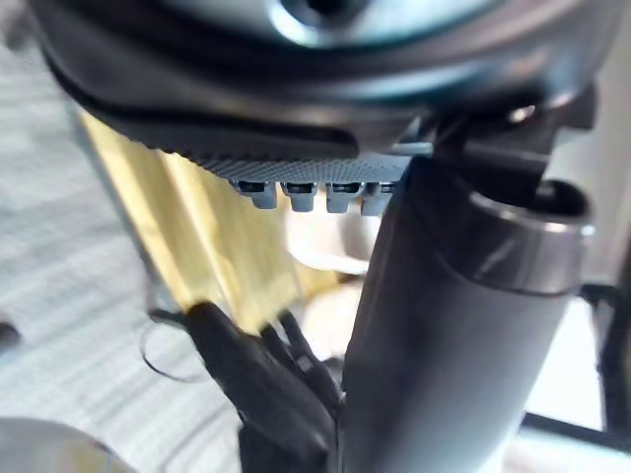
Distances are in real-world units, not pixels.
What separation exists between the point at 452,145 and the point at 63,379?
754mm

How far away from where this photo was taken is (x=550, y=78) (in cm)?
3.7

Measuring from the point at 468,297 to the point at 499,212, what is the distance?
0.012m

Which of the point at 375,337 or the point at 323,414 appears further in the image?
the point at 323,414

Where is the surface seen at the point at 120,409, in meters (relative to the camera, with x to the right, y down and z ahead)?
(-0.439, 0.338, 0.628)

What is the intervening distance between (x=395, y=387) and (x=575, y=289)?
3.2 centimetres

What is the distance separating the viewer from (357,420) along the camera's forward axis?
2.53 inches

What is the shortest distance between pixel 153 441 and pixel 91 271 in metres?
0.430

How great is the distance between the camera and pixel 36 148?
490 mm

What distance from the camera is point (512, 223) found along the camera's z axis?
37 mm

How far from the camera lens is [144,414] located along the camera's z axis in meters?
0.670

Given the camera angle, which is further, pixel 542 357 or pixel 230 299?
pixel 230 299

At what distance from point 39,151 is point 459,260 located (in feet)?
2.293

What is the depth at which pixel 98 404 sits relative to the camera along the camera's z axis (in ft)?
1.942

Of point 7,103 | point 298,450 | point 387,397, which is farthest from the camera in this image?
point 7,103

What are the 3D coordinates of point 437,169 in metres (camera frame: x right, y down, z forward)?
(0.016, -0.012, 0.044)

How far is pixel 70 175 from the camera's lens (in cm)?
53.1

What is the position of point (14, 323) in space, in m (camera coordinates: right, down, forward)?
(-0.519, 0.121, 0.481)

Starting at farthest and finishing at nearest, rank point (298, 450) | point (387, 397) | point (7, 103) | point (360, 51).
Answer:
1. point (7, 103)
2. point (298, 450)
3. point (387, 397)
4. point (360, 51)

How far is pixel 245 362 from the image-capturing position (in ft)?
0.441

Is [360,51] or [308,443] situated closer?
[360,51]

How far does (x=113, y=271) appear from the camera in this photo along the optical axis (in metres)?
0.599

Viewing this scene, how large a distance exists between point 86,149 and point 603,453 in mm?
838
